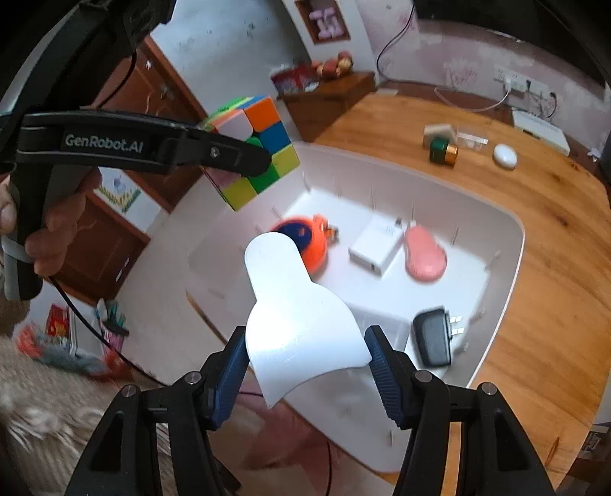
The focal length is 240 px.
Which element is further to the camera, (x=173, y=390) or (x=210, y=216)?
(x=210, y=216)

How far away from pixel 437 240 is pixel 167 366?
4.757 ft

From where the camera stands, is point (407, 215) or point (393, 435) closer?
point (393, 435)

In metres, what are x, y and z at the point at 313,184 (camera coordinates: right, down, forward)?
(0.007, -0.132, 0.350)

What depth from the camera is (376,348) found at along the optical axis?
98 mm

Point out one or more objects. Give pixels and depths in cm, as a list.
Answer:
- white box (376, 248): 25.1 cm
- black plug adapter (434, 336): 19.2 cm

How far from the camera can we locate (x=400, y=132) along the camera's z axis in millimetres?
368

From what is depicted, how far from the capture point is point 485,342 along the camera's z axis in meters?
0.130

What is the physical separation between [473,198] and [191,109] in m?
2.382

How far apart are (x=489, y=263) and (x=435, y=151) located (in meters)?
0.189

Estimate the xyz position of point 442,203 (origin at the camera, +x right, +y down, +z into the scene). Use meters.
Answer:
(0.139, -0.069, 0.211)

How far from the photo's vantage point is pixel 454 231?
0.228 metres

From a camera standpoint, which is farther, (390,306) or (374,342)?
(390,306)

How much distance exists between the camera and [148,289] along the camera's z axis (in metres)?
1.504

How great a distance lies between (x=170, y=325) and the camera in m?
1.254

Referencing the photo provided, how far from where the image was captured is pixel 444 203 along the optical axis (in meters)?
0.209

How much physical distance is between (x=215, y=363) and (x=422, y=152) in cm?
41.1

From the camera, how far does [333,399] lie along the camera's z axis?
0.217 meters
